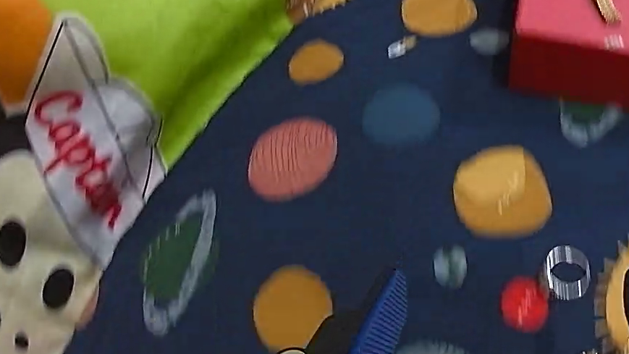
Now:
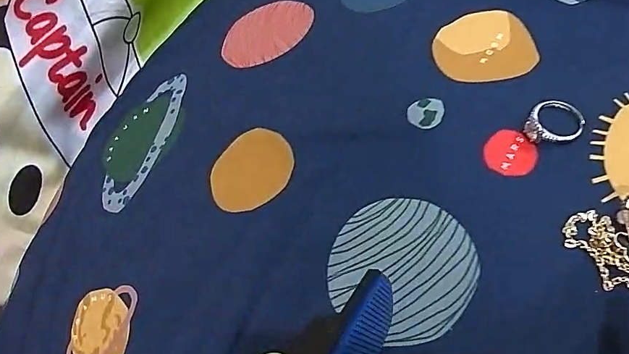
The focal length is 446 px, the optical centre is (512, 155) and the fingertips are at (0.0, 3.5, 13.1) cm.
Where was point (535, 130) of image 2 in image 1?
[547, 279]
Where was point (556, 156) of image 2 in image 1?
[564, 314]
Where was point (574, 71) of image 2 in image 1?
[583, 217]
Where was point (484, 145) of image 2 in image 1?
[501, 292]
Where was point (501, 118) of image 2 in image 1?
[517, 268]
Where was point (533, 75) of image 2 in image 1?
[547, 228]
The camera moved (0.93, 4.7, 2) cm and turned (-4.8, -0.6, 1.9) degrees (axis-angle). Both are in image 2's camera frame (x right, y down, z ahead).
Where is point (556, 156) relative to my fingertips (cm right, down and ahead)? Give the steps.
Match in image 1: (564, 314)
Lens distortion: small
Corrected for the turn = (564, 314) rotated by (4.8, 0.6, -1.9) degrees = (572, 271)
Parallax in y = 271 - 156 = 115 px
Pixels from centre = 271 - 155 = 116 px
Depth = (focal length * move down - pixels from centre * move ahead) / parallax = (446 * 4.7 - 116 * 2) / 115 = (2096.2 - 232) / 115 = 1864.2 / 115 = 16.2 cm
Right of the camera = (x - centre x) * depth / focal length = (556 - 512) * 16.2 / 446 = 1.6 cm
Down from the camera = (y - centre y) * depth / focal length = (156 - 155) * 16.2 / 446 = 0.0 cm
From the fingertips = (right, down, depth) - fingertips = (1.6, 0.0, 16.2) - (0.0, 3.5, 13.1) = (1.6, -3.5, 3.1) cm
If I closed now, would that point be between the fingertips? no
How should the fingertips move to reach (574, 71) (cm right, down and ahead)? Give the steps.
Match in image 1: (583, 217)
Lens distortion: small
Corrected for the turn = (583, 217) rotated by (4.8, 0.6, -1.9) degrees = (589, 177)
Parallax in y = 177 - 71 = 106 px
Pixels from centre = 177 - 155 = 22 px
Depth = (focal length * move down - pixels from centre * move ahead) / parallax = (446 * 4.7 - 22 * 2) / 106 = (2096.2 - 44) / 106 = 2052.2 / 106 = 19.4 cm
Right of the camera = (x - centre x) * depth / focal length = (574 - 512) * 19.4 / 446 = 2.7 cm
Down from the camera = (y - centre y) * depth / focal length = (71 - 155) * 19.4 / 446 = -3.7 cm
From the fingertips = (right, down, depth) - fingertips = (2.7, -3.7, 19.4) - (0.0, 3.5, 13.1) = (2.7, -7.2, 6.3) cm
If I closed now, would that point be between the fingertips? no
